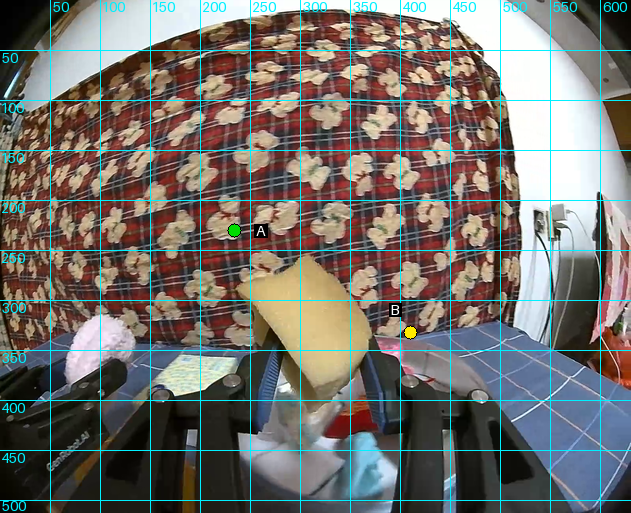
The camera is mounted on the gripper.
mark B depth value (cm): 47
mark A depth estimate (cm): 39
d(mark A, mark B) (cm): 40
